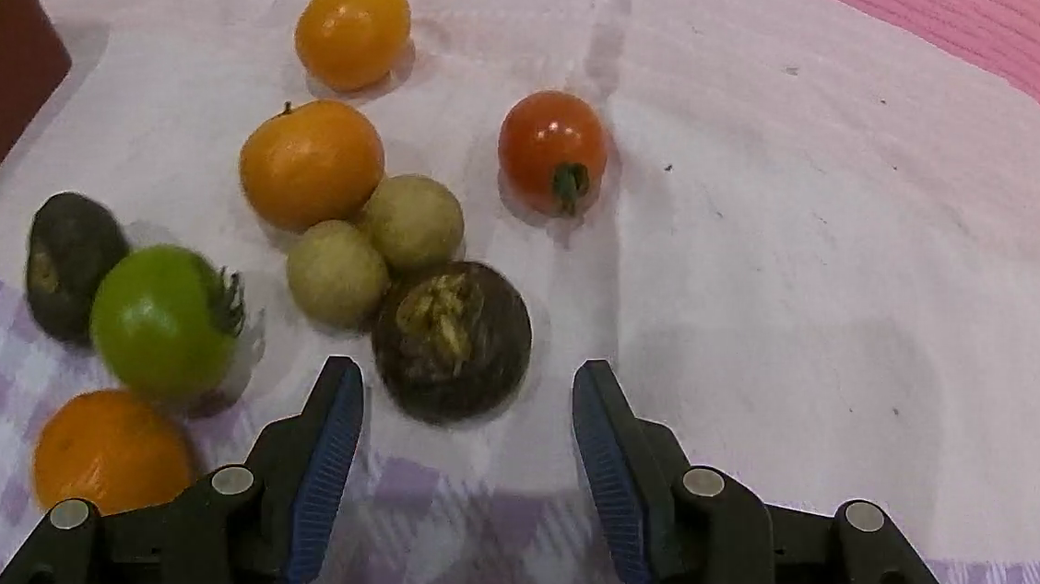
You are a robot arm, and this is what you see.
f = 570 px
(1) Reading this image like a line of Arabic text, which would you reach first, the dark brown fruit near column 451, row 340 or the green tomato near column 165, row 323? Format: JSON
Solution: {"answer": "the dark brown fruit"}
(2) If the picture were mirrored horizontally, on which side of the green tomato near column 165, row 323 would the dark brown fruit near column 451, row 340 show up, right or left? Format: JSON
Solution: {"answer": "left"}
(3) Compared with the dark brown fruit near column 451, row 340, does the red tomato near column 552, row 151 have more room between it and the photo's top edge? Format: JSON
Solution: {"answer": "no"}
